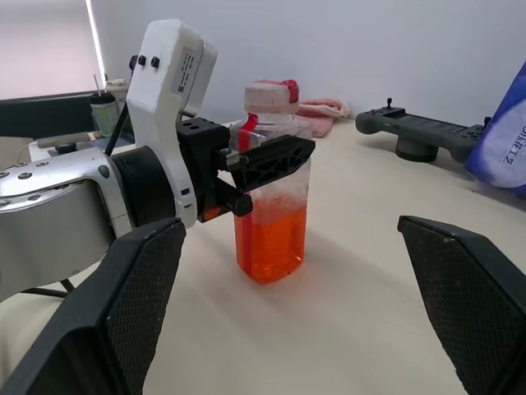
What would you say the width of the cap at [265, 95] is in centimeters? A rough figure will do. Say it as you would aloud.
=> two centimetres
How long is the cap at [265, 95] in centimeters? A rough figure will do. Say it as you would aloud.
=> four centimetres
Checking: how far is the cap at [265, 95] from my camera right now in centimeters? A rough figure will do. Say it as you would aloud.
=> twenty-one centimetres
